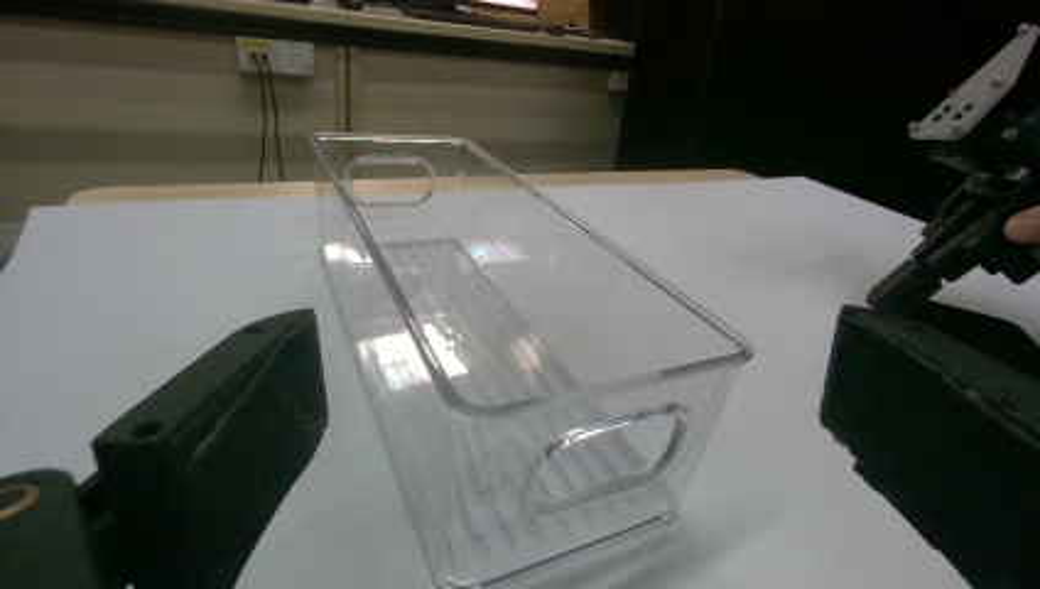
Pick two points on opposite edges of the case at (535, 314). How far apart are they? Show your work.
Physical size ≈ 13.4 cm
Edge pixels: (363, 375), (653, 273)
Size in the image = √((653 - 363)² + (375 - 273)²) = 307 px
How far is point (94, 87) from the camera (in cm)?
116.2
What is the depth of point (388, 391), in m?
0.21
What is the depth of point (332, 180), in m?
0.25
